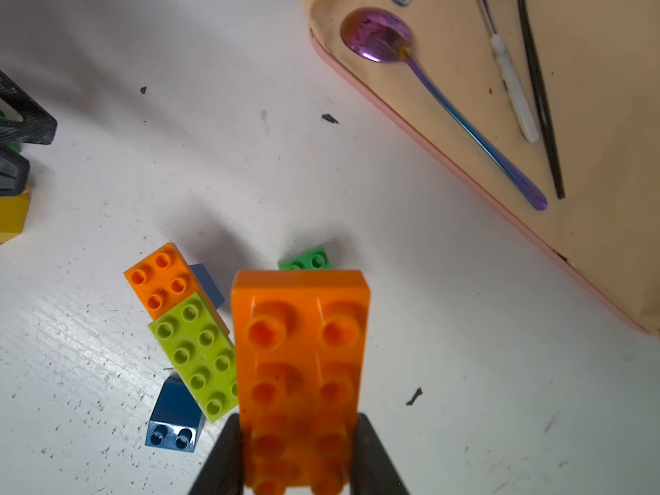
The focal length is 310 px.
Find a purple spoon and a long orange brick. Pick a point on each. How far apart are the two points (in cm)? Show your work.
Purple spoon: at (378, 35), depth ≈ 23.0 cm
Long orange brick: at (301, 361), depth ≈ 7.7 cm
Gap in the image plane ≈ 18.5 cm
Depth gap = 23.0 − 7.7 = 15.3 cm
Straight-line distance = √(gap in the image plane² + depth gap²) = √(18.5² + 15.3²) = 24.0 cm
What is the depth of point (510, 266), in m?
0.252
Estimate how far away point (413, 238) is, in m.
0.245
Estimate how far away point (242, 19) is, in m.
0.234
